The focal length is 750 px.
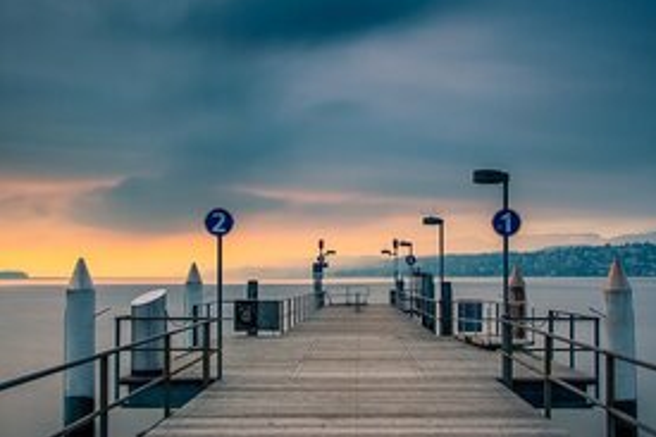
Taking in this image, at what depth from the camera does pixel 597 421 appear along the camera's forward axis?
69.7 feet

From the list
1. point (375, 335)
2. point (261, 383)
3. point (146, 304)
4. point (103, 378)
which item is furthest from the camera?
point (375, 335)

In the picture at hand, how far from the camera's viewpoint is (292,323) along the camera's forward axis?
24.9 metres

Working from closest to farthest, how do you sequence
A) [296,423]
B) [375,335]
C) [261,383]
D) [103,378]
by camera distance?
[103,378], [296,423], [261,383], [375,335]

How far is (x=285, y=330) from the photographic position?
73.4ft

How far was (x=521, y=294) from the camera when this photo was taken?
61.6ft

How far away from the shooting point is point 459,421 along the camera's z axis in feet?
28.3

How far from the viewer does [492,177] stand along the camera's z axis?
15.8 meters

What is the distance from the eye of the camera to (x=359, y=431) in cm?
826

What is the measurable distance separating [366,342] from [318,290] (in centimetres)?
2200

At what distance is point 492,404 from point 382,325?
1483 cm

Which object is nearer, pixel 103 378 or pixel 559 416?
pixel 103 378

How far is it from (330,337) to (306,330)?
2844 mm

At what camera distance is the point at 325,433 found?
8185 millimetres

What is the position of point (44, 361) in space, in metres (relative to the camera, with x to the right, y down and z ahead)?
(-16.95, 8.73, 46.12)

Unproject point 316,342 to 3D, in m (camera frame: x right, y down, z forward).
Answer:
(-0.26, 3.12, 18.64)

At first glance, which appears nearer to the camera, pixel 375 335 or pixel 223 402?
pixel 223 402

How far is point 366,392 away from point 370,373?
1973 millimetres

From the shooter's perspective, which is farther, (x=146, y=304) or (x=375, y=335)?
(x=375, y=335)

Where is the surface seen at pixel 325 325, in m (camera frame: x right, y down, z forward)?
(-0.03, 3.63, 25.00)

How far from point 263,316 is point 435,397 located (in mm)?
11720

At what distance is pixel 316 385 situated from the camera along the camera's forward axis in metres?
11.4

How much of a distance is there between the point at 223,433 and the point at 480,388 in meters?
4.35
